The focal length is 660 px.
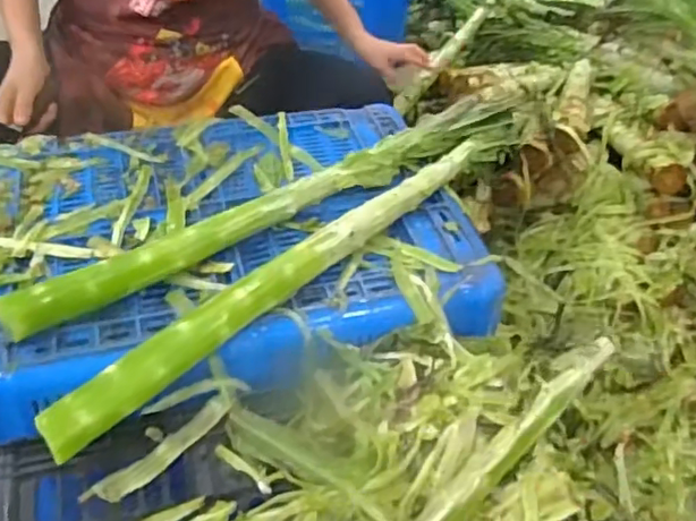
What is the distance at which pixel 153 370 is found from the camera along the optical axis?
1.865 ft

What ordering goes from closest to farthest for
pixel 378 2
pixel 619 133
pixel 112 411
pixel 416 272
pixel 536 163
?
1. pixel 112 411
2. pixel 416 272
3. pixel 536 163
4. pixel 619 133
5. pixel 378 2

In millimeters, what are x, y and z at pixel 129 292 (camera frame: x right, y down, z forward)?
(-215, 32, 651)

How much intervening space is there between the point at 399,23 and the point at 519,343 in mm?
889

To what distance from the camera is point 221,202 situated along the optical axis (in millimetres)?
778

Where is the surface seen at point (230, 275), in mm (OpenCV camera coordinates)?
(-123, 16, 695)

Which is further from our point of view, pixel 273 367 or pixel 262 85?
pixel 262 85

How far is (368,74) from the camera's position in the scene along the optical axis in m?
1.090

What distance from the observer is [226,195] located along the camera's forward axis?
0.785 metres

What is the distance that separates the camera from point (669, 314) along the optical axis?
1.059 m

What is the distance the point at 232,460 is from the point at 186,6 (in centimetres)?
73.3

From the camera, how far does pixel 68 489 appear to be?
21.94 inches

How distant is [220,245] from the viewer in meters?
0.702

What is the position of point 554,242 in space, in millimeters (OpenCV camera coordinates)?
(330, -28, 1056)

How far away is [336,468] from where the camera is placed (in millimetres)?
570

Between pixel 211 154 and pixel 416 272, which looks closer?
pixel 416 272

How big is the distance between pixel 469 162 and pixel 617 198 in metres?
0.337

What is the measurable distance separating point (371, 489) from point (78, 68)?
80.1cm

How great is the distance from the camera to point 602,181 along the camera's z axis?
3.458ft

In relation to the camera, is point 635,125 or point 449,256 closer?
point 449,256

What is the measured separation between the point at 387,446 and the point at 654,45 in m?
1.087

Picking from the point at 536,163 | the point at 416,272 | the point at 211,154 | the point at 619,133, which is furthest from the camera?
the point at 619,133

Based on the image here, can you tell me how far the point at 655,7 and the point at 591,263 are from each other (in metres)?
0.541
